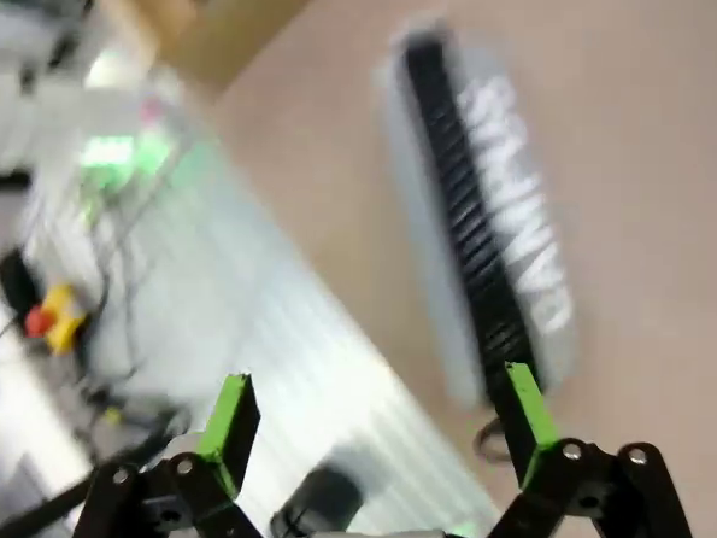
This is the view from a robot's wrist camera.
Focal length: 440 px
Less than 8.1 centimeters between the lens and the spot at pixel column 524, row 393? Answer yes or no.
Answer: No
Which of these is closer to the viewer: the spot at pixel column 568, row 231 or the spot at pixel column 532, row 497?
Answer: The spot at pixel column 532, row 497
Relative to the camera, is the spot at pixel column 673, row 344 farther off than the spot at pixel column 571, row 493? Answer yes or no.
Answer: Yes
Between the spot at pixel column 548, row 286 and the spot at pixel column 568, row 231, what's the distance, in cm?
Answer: 5.0 centimeters
